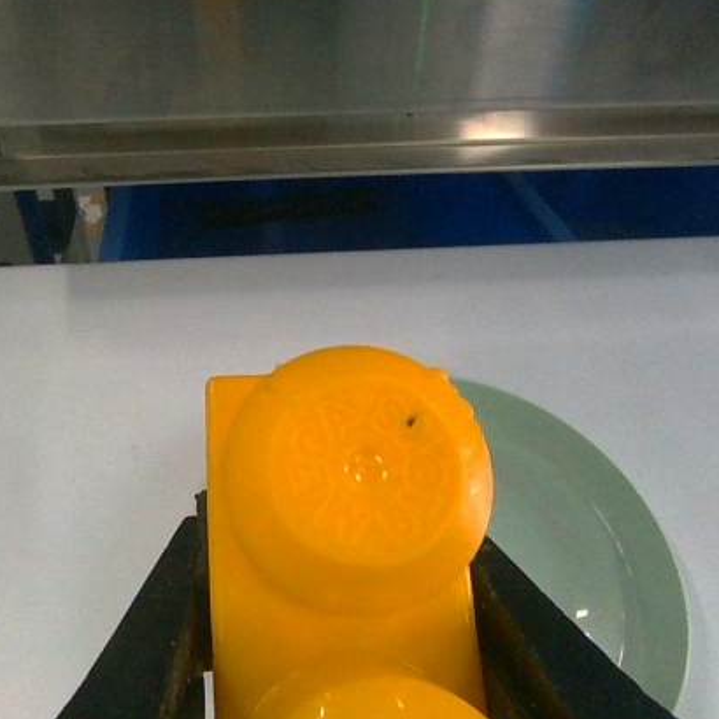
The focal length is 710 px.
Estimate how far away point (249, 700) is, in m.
0.074
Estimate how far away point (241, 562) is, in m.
0.078
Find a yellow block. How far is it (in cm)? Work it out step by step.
Location: (351, 474)
Opposite edges: (211, 576), (467, 567)
Span in pixels = sqrt((467 - 211)**2 + (576 - 567)**2) = 256 px
Real span ~ 2.7 cm
Distance = focal length * real span / span in pixels = 710 * 2.7 / 256 = 7.5 cm
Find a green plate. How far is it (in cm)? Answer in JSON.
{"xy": [572, 519], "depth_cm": 30.8}
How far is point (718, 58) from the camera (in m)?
0.316
